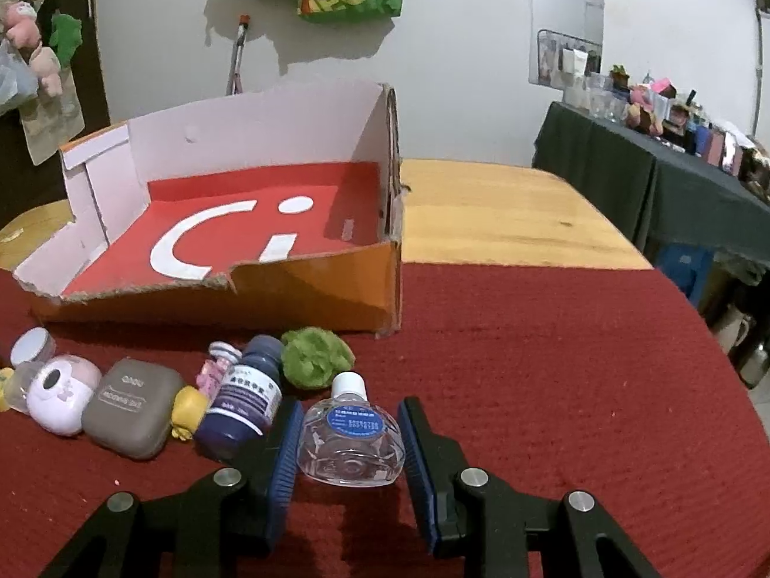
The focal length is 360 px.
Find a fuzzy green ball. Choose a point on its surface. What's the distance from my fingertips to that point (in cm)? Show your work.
Where the fingertips would meet: pixel (350, 415), depth ~ 12.9 cm
Fuzzy green ball: pixel (316, 356), depth ~ 15.3 cm
Forward = object depth - fingertip depth = 15.3 - 12.9 = 2.4 cm
Right of the fingertips ~ -1.4 cm
Down from the fingertips ~ -1.9 cm
Straight-line distance = sqrt(forward**2 + right**2 + down**2) = sqrt(2.4**2 + (-1.4)**2 + (-1.9)**2) = 3.4 cm
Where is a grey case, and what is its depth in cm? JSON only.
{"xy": [134, 407], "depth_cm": 13.8}
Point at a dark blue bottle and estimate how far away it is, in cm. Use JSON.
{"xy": [245, 399], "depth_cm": 13.4}
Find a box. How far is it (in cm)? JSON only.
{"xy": [292, 292], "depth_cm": 16.5}
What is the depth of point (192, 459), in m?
0.139
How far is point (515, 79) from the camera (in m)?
0.983
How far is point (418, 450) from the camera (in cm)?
8.6
